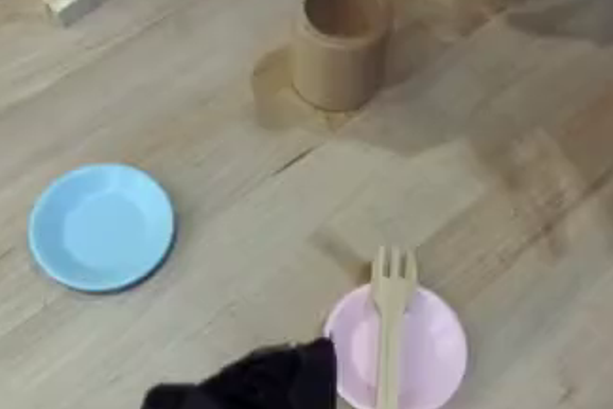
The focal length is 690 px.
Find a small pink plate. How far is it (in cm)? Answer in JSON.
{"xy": [434, 337], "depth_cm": 38.1}
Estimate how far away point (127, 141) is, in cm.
41.9
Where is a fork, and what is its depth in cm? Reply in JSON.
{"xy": [392, 271], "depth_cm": 38.5}
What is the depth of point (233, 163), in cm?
41.9
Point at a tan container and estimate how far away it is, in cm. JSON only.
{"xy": [341, 25], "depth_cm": 42.5}
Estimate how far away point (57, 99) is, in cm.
42.5
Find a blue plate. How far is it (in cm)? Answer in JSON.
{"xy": [103, 220], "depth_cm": 39.5}
